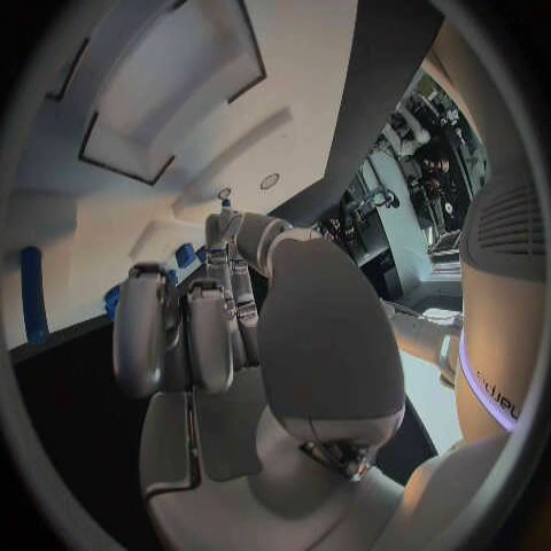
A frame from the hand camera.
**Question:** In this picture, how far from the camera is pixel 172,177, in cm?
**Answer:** It's about 8.4 cm away.

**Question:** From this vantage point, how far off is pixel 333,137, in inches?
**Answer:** About 5.5 in.

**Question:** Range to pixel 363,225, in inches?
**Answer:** The camera is 49.8 in from pixel 363,225.

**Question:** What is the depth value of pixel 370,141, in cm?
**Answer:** It's 18.3 cm away.

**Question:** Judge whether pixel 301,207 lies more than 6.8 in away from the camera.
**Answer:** yes

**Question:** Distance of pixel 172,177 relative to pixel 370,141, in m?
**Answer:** 0.272 m or so.

